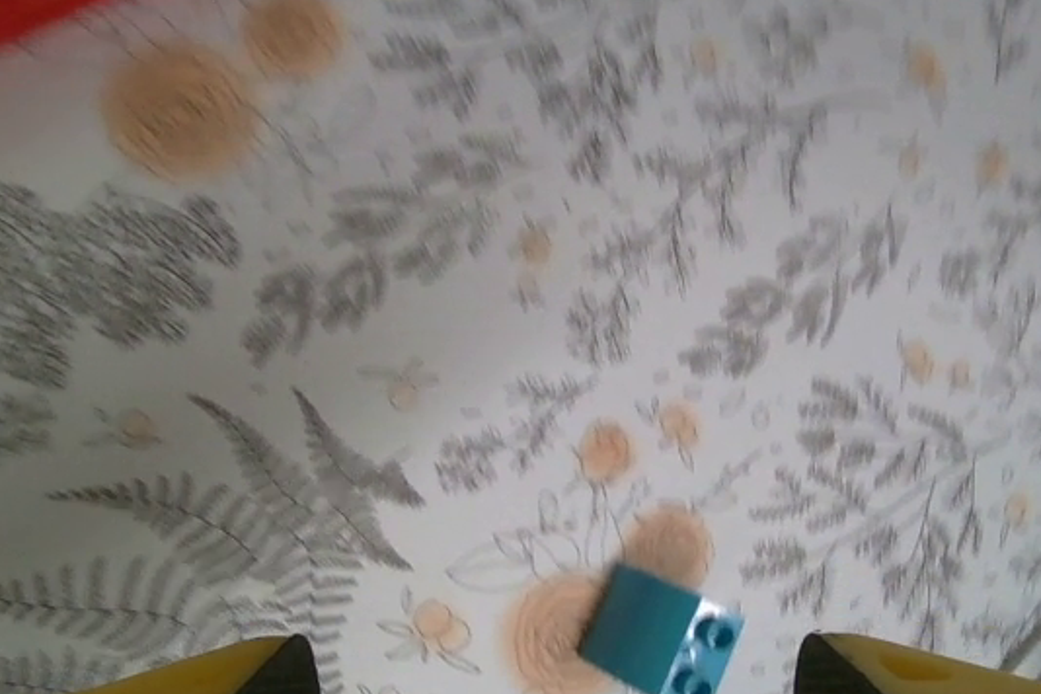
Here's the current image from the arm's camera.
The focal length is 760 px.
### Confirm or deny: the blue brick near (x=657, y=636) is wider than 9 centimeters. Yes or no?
no

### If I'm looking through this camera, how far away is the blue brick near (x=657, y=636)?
Around 21.5 centimeters.

